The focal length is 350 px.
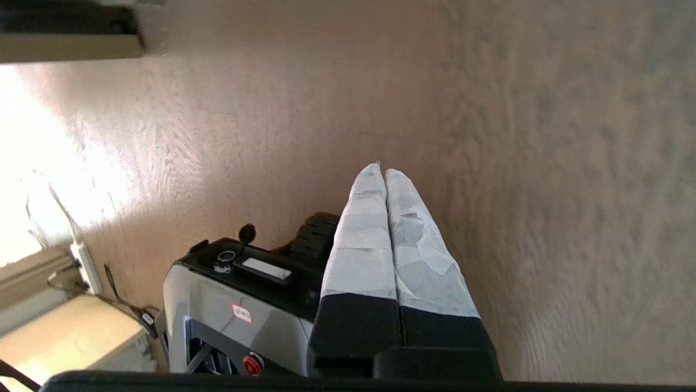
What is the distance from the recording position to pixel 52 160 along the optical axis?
3.823ft

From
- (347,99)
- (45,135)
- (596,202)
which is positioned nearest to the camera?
(596,202)

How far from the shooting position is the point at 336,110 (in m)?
0.567

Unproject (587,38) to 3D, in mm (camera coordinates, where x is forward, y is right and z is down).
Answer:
(379, 259, -172)

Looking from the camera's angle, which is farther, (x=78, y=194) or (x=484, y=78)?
(x=78, y=194)

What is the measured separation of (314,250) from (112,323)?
123.8cm

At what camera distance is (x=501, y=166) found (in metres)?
0.471

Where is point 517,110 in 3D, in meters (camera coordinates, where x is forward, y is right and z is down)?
(0.438, 0.211, -0.109)

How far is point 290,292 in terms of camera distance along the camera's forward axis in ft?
1.337

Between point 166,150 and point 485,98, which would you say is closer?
point 485,98

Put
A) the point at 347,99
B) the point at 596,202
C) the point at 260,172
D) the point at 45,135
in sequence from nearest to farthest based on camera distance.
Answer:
the point at 596,202, the point at 347,99, the point at 260,172, the point at 45,135

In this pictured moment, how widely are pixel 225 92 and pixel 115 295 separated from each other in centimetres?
111.8

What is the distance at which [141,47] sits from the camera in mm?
735

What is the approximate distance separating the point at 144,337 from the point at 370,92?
128.7cm

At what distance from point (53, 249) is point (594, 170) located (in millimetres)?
1818

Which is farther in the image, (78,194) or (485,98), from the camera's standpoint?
(78,194)

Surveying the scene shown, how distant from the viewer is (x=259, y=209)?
2.441 feet

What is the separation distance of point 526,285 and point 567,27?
0.342 meters

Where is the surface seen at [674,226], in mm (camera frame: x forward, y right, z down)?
(400, 374, 34)

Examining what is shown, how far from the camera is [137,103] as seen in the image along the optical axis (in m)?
0.810

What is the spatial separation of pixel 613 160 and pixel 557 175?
0.192ft

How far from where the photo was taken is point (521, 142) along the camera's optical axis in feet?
1.473

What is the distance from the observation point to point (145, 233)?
3.390 ft
